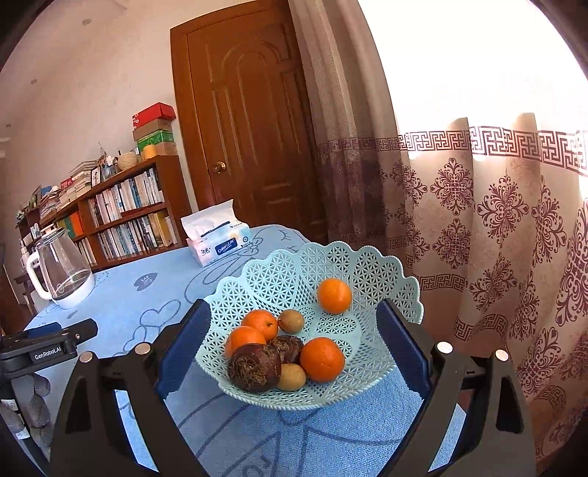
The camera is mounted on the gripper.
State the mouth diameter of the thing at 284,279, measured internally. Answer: 206 mm
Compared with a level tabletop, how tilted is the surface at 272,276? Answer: 54°
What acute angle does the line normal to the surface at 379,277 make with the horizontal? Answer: 35°
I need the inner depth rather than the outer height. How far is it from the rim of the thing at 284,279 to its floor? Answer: 52 mm
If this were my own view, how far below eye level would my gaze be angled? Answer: 23°
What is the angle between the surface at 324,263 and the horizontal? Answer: 56°
